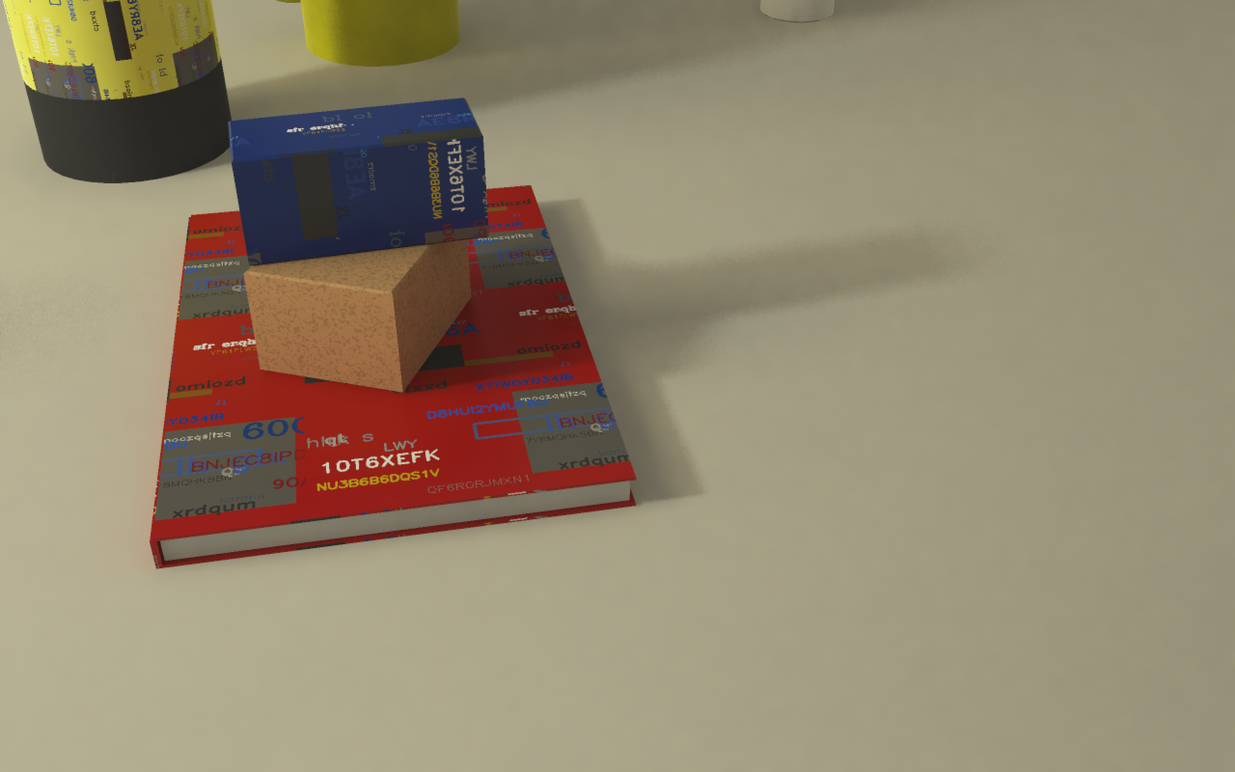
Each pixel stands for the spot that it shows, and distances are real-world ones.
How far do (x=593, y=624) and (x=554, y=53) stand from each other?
0.452 meters

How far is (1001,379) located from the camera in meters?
0.476

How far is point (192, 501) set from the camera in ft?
1.313

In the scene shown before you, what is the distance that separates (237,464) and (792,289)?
229mm

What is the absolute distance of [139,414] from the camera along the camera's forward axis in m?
0.457

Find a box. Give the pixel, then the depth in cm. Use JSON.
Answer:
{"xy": [359, 179], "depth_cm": 43.3}

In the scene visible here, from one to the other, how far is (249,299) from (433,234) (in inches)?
2.54

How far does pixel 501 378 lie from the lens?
456mm

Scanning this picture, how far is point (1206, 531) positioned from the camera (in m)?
0.408

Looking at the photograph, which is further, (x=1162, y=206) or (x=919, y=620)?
(x=1162, y=206)

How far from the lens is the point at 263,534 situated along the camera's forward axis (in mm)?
396

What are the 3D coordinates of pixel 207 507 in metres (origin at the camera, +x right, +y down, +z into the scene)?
(-0.122, 0.036, 0.398)

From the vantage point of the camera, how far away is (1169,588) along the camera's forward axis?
387mm

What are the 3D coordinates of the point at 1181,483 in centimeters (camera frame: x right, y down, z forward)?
(18.0, 3.1, 42.7)

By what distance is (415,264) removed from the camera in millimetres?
442

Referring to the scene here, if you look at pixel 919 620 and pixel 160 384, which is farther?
pixel 160 384

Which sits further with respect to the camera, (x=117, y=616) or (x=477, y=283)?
(x=477, y=283)

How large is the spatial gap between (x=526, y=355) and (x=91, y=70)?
0.257 metres
